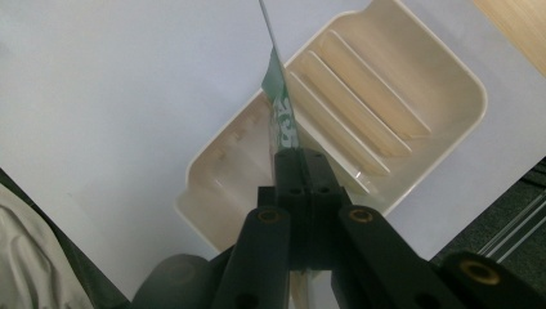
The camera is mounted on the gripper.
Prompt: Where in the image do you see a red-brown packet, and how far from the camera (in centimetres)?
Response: I can't tell, because I don't see any red-brown packet.

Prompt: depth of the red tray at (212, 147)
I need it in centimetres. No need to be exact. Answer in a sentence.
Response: There isn't a red tray in this view.

